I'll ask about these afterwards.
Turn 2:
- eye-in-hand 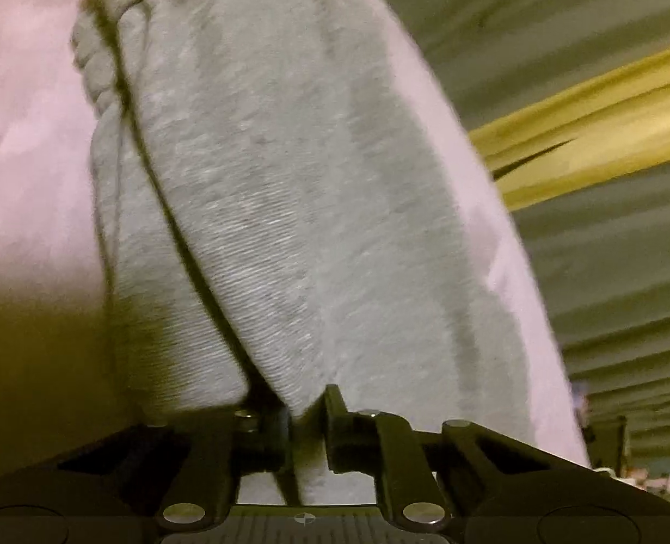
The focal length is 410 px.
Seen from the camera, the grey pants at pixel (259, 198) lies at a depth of 123 millimetres.
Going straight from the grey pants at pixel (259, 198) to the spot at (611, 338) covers 1475 millimetres.
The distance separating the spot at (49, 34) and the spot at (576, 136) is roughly 1140 millimetres.
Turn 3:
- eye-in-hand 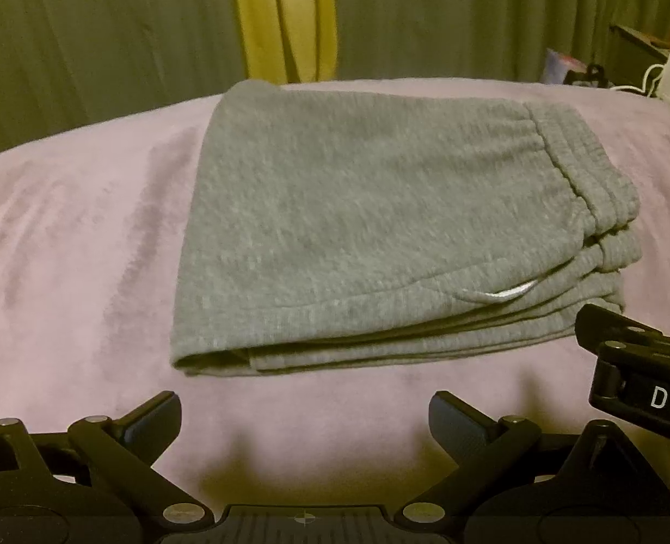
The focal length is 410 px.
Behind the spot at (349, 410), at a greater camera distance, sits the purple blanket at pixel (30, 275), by 66 millimetres.
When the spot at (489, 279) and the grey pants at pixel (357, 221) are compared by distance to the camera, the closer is the spot at (489, 279).
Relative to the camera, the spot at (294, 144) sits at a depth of 298 millimetres.
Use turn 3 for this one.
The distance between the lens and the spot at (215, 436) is 210 millimetres.
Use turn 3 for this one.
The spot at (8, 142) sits 996 millimetres from the camera.
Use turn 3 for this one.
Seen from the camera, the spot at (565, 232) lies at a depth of 227 millimetres.
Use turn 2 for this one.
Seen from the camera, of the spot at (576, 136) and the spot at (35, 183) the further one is the spot at (576, 136).
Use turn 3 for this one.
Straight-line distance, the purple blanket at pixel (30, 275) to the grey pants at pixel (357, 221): 288 millimetres.
